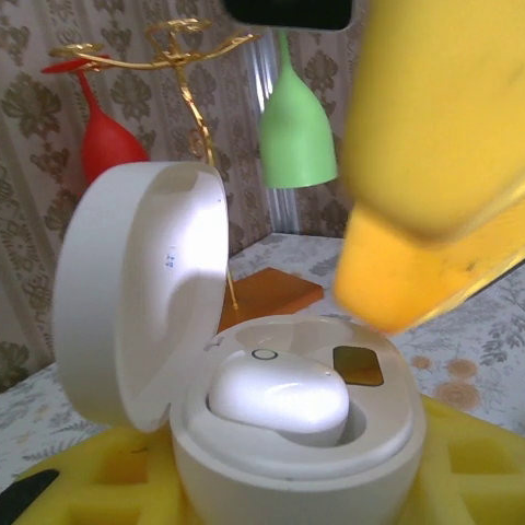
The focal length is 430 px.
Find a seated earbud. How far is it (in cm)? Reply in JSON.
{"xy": [289, 394], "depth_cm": 5.7}
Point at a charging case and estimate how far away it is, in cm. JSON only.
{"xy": [133, 349], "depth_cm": 6.0}
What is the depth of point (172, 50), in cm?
44.9
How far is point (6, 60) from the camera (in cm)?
46.6
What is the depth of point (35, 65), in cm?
49.1
